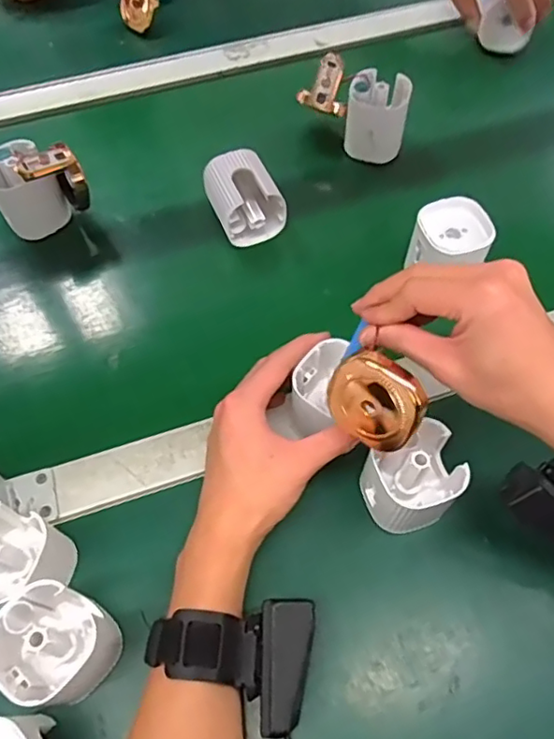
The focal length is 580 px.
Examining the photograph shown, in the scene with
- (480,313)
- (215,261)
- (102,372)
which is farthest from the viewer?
(215,261)

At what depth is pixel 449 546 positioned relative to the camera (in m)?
0.39

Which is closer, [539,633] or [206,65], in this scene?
[539,633]

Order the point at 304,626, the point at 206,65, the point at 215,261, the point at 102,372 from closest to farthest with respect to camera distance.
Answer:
the point at 304,626
the point at 102,372
the point at 215,261
the point at 206,65

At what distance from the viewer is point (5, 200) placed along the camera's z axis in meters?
0.52

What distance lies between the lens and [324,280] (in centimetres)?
51.5

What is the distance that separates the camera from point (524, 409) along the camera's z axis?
0.31m

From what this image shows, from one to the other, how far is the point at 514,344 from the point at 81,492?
29.9cm

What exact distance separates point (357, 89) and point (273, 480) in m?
0.39

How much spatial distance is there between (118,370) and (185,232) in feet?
0.50

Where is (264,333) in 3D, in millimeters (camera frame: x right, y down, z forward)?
(-11, -31, 502)

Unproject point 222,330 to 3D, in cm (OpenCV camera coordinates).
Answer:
(-4.7, -3.3, 50.1)

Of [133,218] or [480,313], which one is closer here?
[480,313]

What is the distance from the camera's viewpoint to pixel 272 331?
1.648ft

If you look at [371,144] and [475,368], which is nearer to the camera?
[475,368]

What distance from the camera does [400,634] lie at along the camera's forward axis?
36.9 centimetres

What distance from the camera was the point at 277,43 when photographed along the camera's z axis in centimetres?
67.4

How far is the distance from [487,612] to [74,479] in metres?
0.29

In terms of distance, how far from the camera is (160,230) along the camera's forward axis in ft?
1.80

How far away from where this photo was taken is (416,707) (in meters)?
0.35

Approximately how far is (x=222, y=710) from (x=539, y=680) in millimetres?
193

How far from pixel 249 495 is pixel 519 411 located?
0.16 m

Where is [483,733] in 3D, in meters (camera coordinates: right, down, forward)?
(0.122, 0.216, 0.347)
